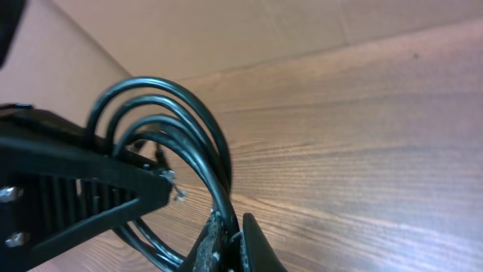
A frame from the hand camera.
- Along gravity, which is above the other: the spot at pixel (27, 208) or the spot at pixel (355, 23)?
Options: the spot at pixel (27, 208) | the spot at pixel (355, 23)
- the spot at pixel (27, 208)
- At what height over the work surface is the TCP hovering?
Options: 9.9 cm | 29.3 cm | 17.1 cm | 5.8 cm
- 29.3 cm
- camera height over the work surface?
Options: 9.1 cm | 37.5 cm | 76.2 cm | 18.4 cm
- 37.5 cm
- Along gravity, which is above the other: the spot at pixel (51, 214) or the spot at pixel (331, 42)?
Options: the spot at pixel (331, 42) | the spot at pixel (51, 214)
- the spot at pixel (51, 214)
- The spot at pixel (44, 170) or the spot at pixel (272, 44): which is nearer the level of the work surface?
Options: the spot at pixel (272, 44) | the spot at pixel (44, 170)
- the spot at pixel (272, 44)
